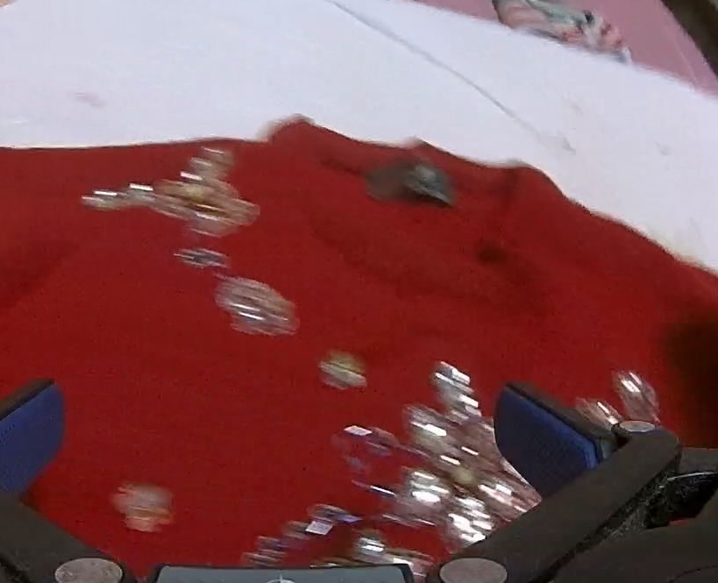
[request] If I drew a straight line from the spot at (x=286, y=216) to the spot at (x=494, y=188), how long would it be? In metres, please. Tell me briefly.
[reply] 0.110 m
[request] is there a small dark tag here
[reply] Yes.
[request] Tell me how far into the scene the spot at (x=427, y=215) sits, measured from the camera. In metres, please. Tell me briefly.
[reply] I'd estimate 0.304 m.
